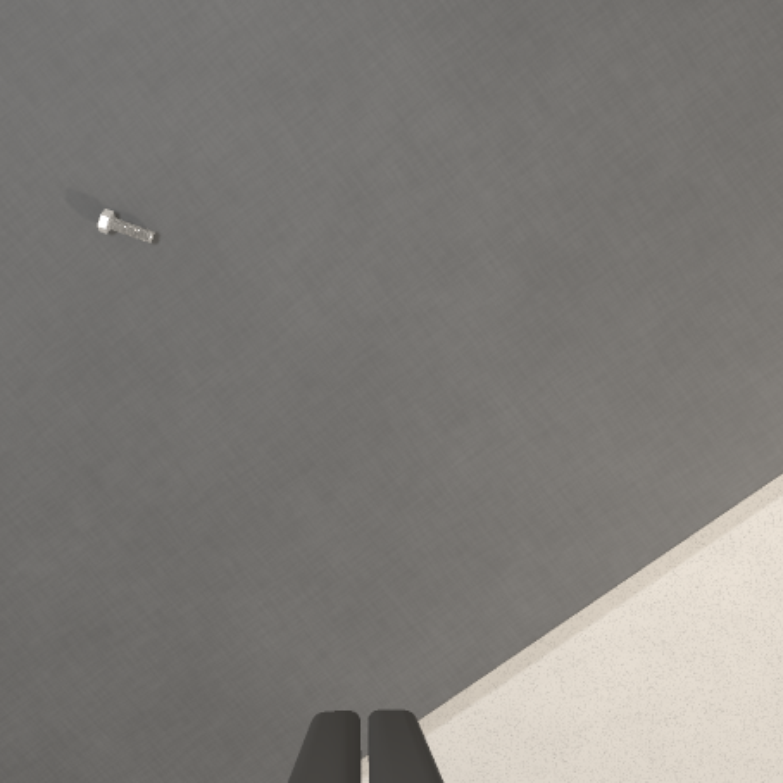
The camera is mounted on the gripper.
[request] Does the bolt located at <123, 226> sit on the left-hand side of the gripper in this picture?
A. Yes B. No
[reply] A
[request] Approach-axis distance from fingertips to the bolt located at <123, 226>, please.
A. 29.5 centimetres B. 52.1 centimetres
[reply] A
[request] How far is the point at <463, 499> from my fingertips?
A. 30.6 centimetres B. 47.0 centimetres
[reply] A
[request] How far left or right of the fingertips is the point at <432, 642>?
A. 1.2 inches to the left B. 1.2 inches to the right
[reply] B
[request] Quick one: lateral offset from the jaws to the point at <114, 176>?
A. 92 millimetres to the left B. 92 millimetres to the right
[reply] A
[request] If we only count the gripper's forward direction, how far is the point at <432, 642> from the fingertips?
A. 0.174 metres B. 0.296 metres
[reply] B
